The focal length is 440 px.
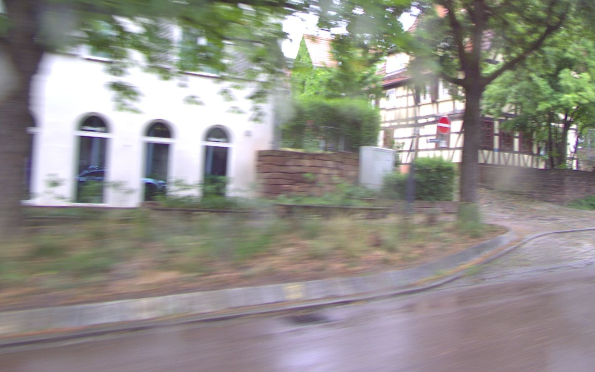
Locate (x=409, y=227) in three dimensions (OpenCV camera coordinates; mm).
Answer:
(1938, 690, 7721)

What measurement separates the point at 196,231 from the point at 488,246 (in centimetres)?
548

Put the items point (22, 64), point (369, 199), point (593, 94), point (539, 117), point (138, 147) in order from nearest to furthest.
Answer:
point (22, 64), point (138, 147), point (369, 199), point (593, 94), point (539, 117)

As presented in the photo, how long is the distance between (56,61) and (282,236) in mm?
8638

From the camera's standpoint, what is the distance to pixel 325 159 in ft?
45.4

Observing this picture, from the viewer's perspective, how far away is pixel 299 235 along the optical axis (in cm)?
654

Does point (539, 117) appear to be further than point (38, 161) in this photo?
Yes

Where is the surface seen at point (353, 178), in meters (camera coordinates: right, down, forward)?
(1.89, -0.25, 14.96)

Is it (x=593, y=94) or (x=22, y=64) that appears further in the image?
(x=593, y=94)

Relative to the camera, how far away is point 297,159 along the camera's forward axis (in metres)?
13.1

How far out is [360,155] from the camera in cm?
1498

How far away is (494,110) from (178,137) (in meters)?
13.9

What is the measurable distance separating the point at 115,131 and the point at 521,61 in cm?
1121

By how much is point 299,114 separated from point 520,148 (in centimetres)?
1487

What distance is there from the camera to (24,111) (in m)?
5.95

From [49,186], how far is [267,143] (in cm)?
622

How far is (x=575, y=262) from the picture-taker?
7.53 meters

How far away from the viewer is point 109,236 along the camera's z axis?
6.24 meters

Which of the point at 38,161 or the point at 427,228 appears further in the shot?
the point at 38,161

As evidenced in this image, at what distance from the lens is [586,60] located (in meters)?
16.1

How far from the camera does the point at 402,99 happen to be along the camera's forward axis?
2583 centimetres

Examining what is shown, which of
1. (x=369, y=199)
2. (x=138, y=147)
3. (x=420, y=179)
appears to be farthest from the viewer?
(x=420, y=179)

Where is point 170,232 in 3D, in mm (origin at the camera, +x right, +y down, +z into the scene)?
(-1831, 643, 6394)
